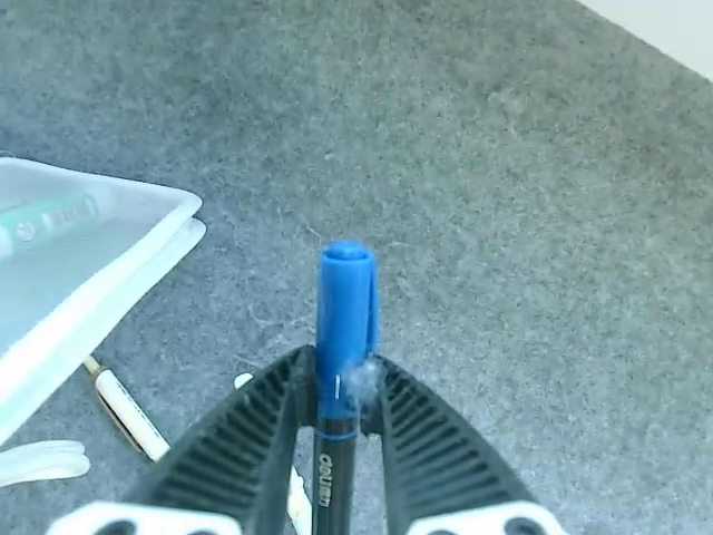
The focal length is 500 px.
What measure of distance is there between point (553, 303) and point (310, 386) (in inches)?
8.63

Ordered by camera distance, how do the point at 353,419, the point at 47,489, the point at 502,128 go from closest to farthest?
the point at 353,419 → the point at 47,489 → the point at 502,128

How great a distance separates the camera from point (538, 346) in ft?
0.966

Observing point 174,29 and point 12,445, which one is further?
point 174,29

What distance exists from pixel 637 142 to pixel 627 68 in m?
0.052

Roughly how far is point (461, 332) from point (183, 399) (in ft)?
0.529

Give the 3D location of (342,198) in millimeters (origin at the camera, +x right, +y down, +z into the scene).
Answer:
(-17, -42, 305)

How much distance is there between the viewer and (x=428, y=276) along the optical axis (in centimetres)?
29.9

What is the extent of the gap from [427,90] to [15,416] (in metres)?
0.274

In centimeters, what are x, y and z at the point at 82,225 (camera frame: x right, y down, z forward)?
(-16.5, -2.4, 29.0)

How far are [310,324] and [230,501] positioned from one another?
0.685 ft

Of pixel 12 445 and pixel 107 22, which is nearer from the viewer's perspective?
pixel 12 445

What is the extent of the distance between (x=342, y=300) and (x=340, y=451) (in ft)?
0.126

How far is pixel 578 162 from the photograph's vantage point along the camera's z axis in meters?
0.318

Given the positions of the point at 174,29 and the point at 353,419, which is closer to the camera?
the point at 353,419

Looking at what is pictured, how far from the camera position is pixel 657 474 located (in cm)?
28.4

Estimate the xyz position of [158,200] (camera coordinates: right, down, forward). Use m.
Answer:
(-0.124, -0.040, 0.295)

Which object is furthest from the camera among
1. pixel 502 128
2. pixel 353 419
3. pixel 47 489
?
pixel 502 128

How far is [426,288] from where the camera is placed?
0.975 ft

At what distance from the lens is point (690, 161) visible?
322 mm

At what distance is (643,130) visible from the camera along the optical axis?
32.4 cm

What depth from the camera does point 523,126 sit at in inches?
12.62

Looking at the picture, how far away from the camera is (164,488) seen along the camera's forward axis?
0.266 feet
